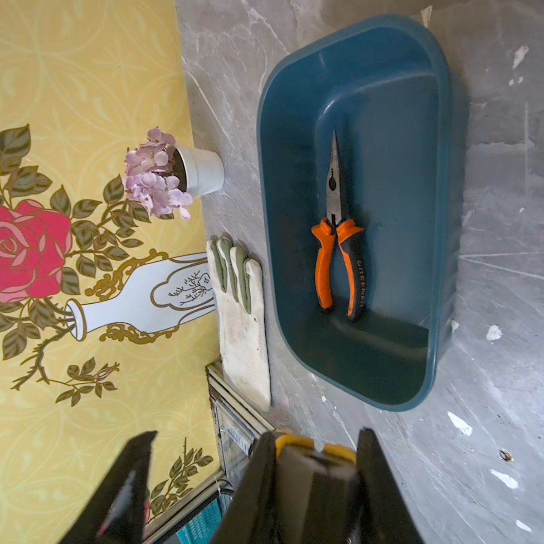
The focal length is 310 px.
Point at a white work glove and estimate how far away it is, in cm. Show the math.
Location: (242, 320)
Edge pixels: (231, 236), (254, 404)
Apparent span = √((254 − 231)² + (404 − 236)²) = 170 px
True span ≈ 25.9 cm
Distance = focal length × true span ÷ apparent span = 310 × 25.9 ÷ 170 = 47.2 cm
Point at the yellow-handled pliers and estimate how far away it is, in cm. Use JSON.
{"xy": [289, 441], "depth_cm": 8.6}
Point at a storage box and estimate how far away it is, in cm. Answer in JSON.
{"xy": [355, 376], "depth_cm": 26.9}
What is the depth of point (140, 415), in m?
0.571
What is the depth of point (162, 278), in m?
0.541
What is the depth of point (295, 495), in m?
0.067
